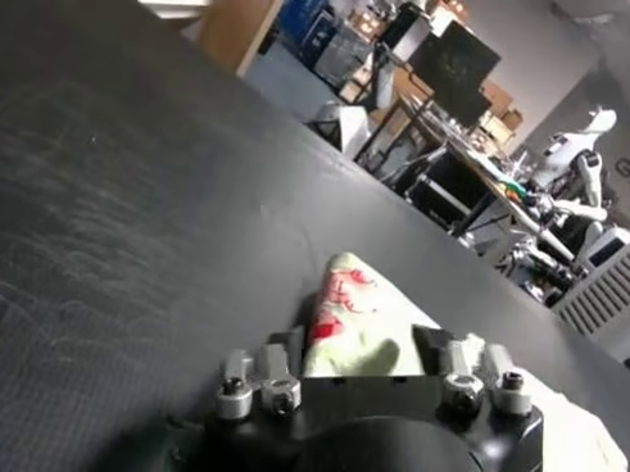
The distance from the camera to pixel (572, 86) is 6895 mm.
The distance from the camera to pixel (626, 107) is 6493 mm.
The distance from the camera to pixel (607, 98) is 6588 mm.
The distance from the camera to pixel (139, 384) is 174 mm.
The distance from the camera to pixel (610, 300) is 1319 mm.
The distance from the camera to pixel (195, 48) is 547 mm.
